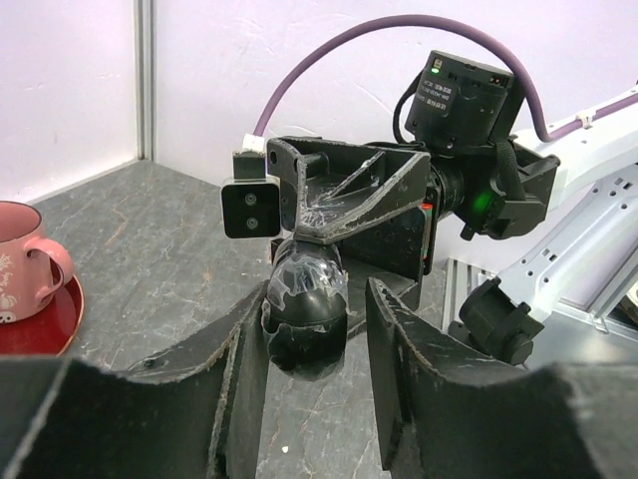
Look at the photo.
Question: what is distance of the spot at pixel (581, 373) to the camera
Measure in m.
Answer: Around 0.034m

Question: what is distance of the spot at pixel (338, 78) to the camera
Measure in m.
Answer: Around 0.716m

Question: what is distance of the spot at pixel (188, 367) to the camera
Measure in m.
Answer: Around 0.072m

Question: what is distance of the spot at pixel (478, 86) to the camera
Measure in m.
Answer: Around 0.236m

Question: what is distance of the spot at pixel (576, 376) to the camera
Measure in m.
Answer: Around 0.033m

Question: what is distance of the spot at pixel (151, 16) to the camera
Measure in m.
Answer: Around 0.761m

